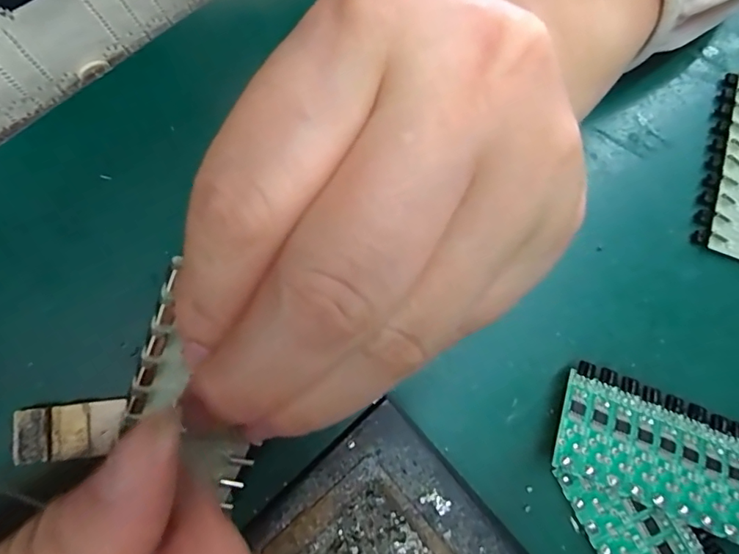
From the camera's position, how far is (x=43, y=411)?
0.162 meters

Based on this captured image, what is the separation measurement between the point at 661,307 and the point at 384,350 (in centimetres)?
14.6

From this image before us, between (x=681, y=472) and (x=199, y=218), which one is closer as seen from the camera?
(x=199, y=218)

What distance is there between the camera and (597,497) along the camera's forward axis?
0.168 meters

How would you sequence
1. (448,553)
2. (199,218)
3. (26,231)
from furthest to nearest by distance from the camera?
1. (26,231)
2. (448,553)
3. (199,218)

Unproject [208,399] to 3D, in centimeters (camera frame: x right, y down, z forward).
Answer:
(-3.0, 2.2, 8.8)

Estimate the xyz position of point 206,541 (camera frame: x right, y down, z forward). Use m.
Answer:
(-0.032, 0.050, 0.093)

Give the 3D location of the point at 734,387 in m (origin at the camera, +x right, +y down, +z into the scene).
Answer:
(0.133, 0.039, 0.179)

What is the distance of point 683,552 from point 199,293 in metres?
0.178

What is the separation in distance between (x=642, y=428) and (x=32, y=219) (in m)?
0.238

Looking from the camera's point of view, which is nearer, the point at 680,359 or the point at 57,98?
the point at 680,359

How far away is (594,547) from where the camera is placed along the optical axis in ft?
0.548

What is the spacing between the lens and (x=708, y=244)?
0.595ft

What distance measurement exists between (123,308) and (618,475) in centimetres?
18.2

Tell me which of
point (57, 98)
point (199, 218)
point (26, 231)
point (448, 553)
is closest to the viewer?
point (199, 218)

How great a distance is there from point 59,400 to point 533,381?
0.557ft

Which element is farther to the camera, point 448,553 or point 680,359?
point 680,359

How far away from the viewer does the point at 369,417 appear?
16.0cm

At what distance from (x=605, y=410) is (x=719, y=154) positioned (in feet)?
0.373

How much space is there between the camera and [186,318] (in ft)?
0.298

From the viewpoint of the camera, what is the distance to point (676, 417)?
168mm

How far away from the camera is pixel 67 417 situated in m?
0.163

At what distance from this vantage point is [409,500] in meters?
0.158
